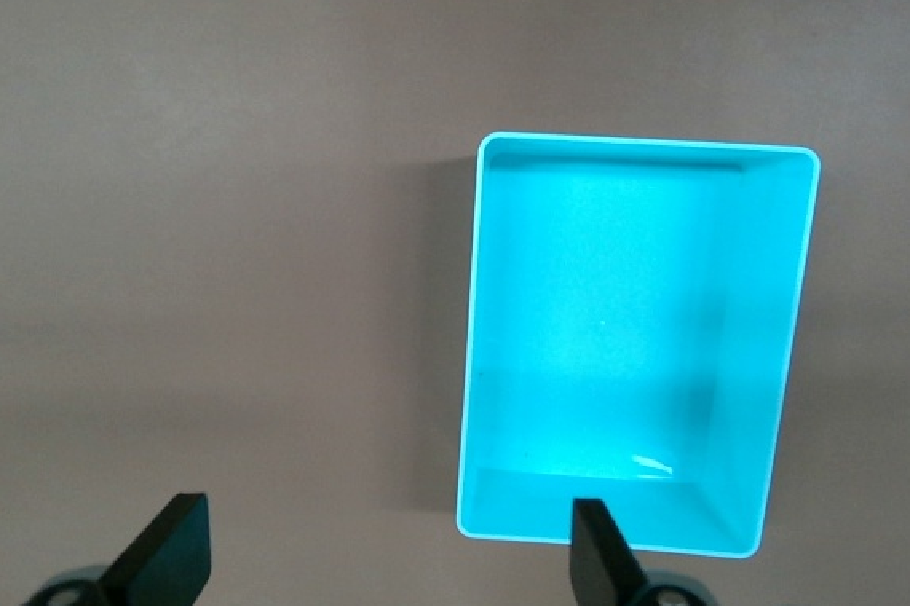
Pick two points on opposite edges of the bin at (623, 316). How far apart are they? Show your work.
True size ≈ 26.0 cm
Opposite edges: (468, 335), (791, 354)
Size in pixels = sqrt((791 - 468)^2 + (354 - 335)^2) = 324 px
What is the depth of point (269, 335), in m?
0.580
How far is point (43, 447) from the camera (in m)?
0.616
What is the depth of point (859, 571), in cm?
58.4
